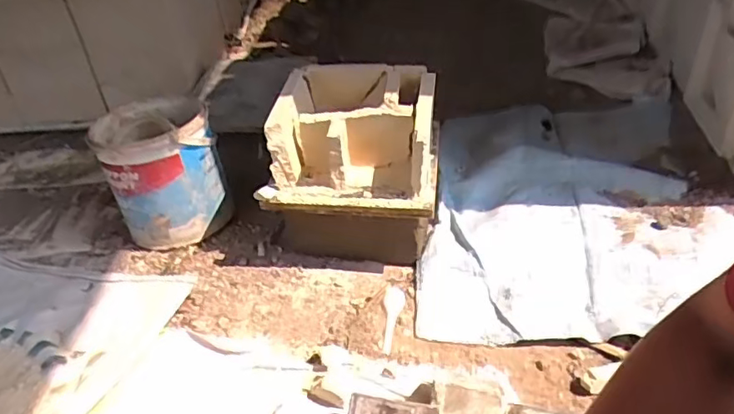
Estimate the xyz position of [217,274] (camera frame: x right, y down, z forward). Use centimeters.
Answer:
(-22.4, 10.0, 84.0)

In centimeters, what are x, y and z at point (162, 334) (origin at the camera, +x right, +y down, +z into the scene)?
(-26.4, 16.4, 72.5)

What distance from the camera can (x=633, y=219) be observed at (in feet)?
2.82

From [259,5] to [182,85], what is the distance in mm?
662

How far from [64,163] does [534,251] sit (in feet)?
3.10

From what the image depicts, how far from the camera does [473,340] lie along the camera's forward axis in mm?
723

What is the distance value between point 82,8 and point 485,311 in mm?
951

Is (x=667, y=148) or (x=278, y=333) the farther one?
(x=667, y=148)

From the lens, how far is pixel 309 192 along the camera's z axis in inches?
30.55

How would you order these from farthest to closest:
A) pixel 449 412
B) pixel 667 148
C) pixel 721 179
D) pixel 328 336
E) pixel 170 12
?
pixel 170 12
pixel 667 148
pixel 721 179
pixel 328 336
pixel 449 412

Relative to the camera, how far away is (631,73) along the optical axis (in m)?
1.23

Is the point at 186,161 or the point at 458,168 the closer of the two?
the point at 186,161

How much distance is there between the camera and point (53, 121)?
1.25 meters

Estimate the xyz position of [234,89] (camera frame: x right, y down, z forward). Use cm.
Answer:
(-27.7, -24.6, 117.9)

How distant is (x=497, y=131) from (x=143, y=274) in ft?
2.19

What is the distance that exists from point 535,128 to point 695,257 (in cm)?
37.9

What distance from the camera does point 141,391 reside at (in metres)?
0.67

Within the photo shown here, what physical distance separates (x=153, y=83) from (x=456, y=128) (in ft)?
2.13

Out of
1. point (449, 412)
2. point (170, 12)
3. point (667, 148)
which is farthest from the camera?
point (170, 12)

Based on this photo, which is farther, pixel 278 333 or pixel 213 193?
pixel 213 193

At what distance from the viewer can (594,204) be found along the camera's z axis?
0.89 metres

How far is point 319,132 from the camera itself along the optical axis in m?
0.76

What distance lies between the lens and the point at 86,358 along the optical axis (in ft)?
2.35
